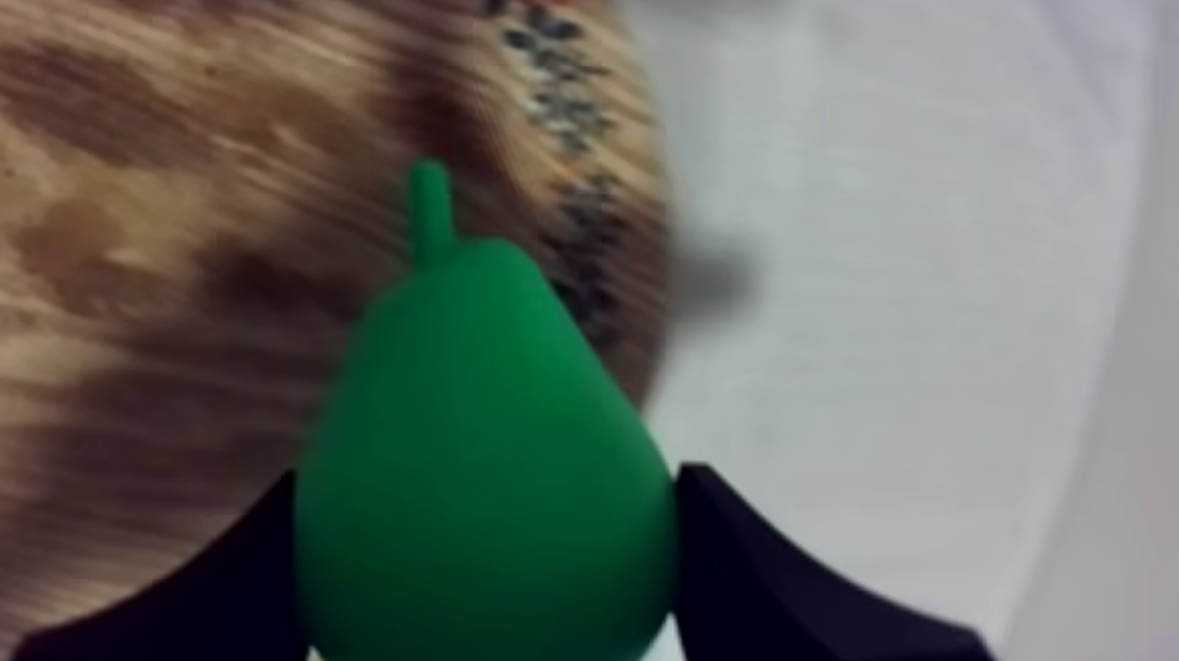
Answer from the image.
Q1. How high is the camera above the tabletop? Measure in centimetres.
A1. 18.5 cm.

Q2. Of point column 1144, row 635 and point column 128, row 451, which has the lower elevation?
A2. Point column 128, row 451.

